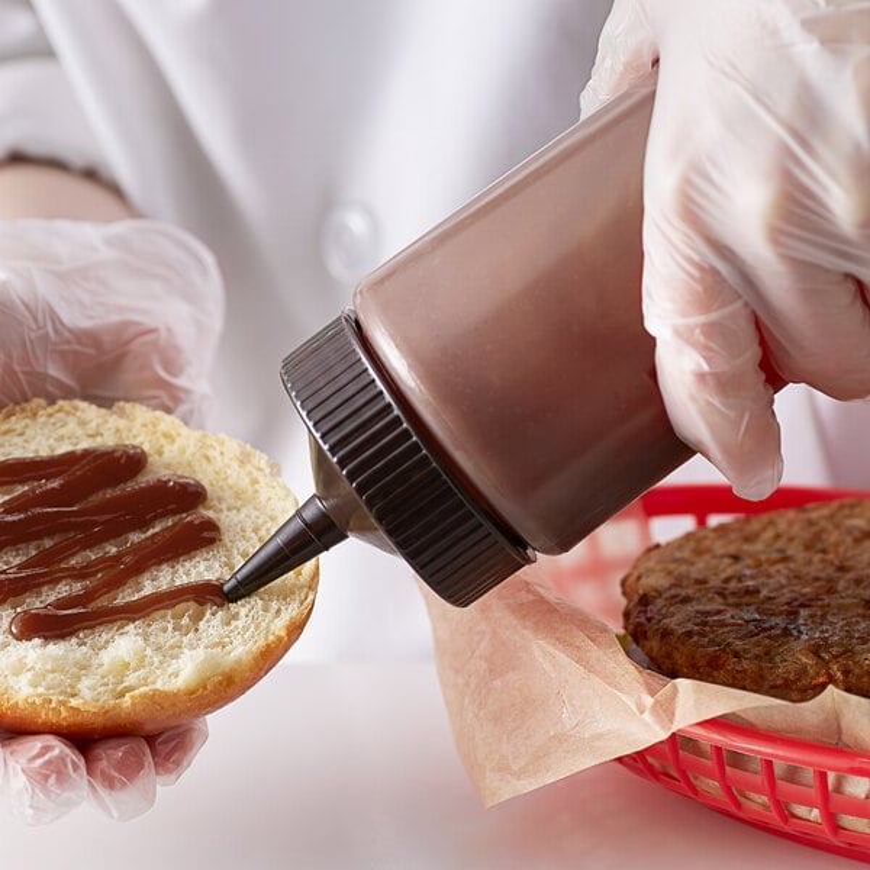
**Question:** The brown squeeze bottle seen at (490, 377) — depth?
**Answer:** 37.5 centimetres

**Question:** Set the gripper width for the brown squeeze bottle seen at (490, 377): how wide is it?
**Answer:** 7.1 centimetres

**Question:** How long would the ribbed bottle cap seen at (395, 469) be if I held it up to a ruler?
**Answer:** 6.2 centimetres

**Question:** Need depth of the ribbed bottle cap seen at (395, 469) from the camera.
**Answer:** 38.4 centimetres

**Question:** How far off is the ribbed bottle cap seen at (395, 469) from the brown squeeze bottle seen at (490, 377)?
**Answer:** 2.8 centimetres

